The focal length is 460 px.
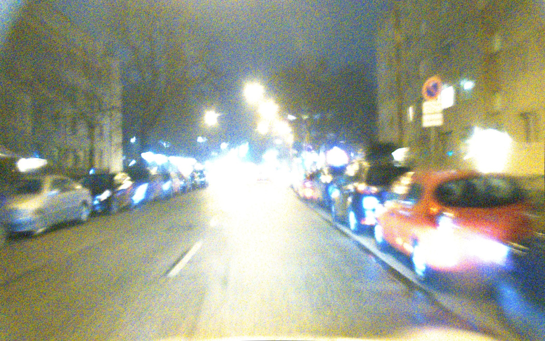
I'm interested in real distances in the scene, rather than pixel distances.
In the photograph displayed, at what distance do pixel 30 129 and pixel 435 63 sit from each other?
31.1 m

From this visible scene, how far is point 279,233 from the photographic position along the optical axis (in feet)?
36.8

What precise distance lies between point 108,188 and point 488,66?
18.6 metres

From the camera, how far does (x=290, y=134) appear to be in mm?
33318

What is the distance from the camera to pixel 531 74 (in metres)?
18.4

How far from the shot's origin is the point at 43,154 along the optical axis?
127 ft

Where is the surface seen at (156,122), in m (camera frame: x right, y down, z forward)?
(-10.92, -3.91, 41.60)

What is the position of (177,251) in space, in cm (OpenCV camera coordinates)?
(-188, 152, 869)

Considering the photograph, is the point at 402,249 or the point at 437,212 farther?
the point at 402,249

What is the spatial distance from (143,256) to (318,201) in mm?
14137

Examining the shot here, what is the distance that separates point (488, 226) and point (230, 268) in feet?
12.8

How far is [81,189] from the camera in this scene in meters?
13.5

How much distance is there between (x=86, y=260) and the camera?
7683mm

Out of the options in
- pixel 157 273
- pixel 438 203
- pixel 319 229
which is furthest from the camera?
pixel 319 229

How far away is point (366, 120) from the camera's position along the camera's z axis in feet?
117

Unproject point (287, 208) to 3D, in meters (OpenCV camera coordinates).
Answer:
(0.40, 1.53, 18.12)

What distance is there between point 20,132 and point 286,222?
2997 centimetres

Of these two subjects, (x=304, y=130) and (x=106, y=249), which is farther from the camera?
(x=304, y=130)

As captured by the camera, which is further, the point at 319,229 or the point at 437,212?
the point at 319,229

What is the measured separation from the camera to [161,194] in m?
22.9

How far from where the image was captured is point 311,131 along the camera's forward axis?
33259 mm

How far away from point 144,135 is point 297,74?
31963mm

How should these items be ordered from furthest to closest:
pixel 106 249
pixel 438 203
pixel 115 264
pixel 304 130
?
pixel 304 130, pixel 106 249, pixel 115 264, pixel 438 203
